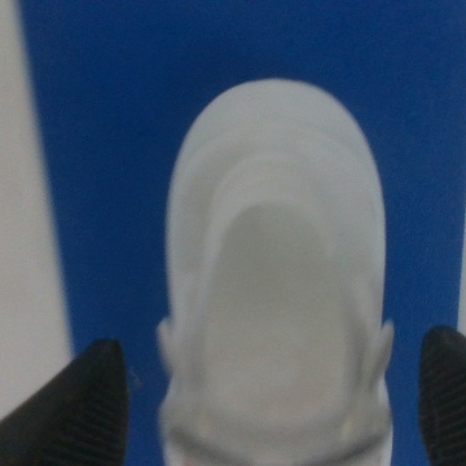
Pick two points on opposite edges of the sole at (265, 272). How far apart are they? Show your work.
Physical span ≈ 6.2 cm
Edges: (167, 272), (383, 272)
Span in pixels = 383 − 167 = 216 px
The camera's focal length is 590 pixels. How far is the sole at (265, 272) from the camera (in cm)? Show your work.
Distance from the camera = focal length × physical span / span in pixels = 590 × 6.2 / 216 = 16.9 cm
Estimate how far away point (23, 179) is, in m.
0.171
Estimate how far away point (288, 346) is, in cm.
16.8
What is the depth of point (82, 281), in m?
0.177
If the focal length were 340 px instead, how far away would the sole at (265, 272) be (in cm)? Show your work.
Distance from the camera = focal length × physical span / span in pixels = 340 × 6.2 / 216 = 9.8 cm
